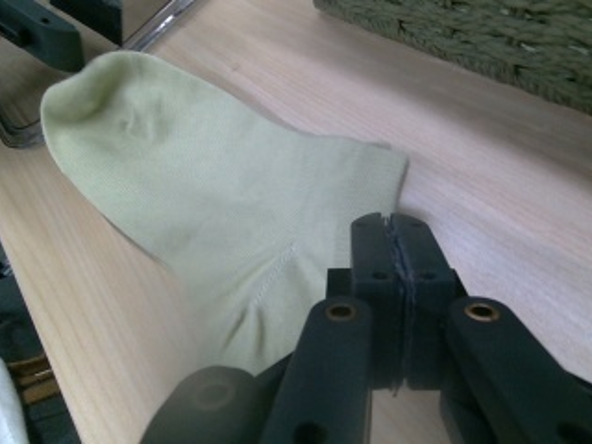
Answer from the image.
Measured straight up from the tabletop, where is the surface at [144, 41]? 0.0 inches
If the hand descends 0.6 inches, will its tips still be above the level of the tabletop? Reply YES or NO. YES
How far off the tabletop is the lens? 5.0 inches
